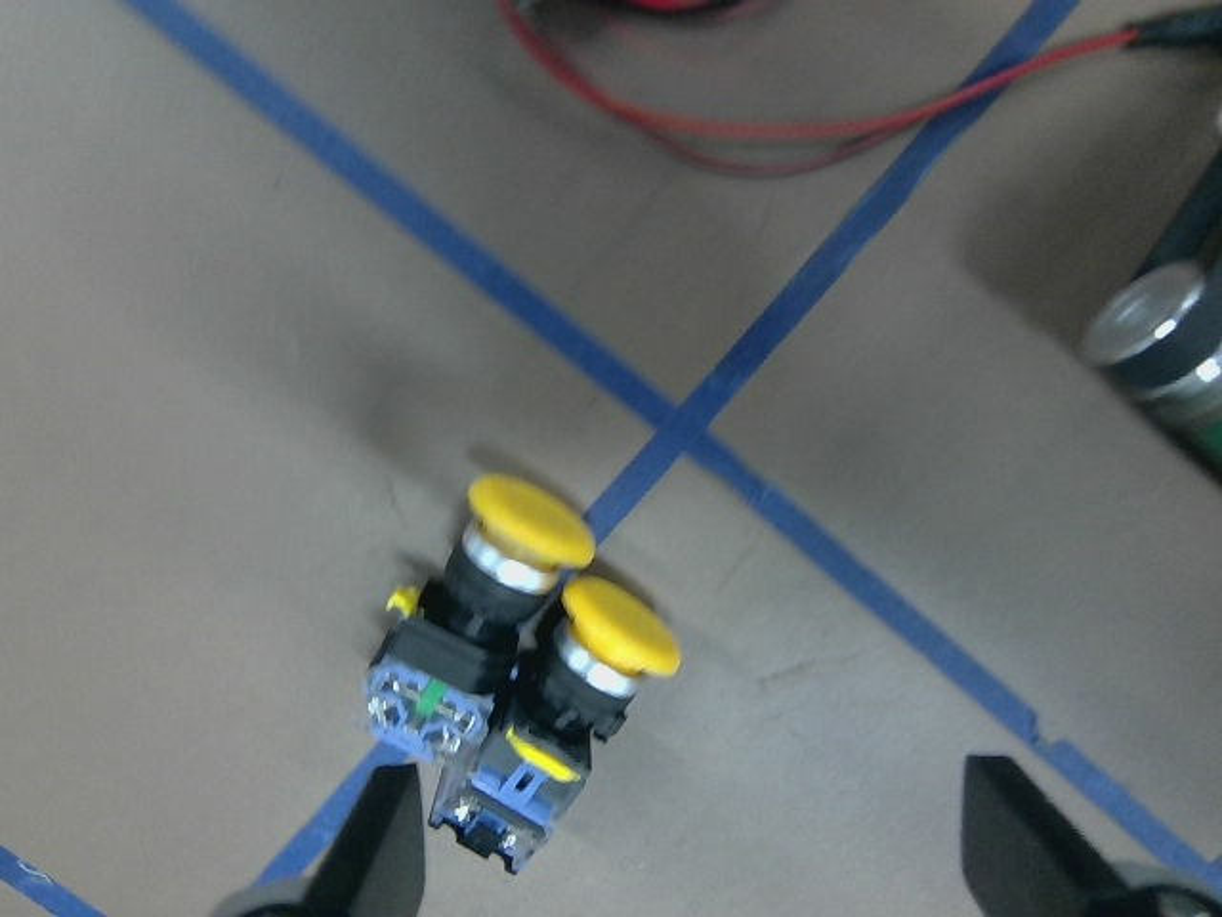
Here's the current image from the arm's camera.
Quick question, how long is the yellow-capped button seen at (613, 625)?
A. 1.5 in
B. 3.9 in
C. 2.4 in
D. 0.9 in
A.
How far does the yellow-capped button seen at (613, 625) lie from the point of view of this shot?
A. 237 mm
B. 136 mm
A.
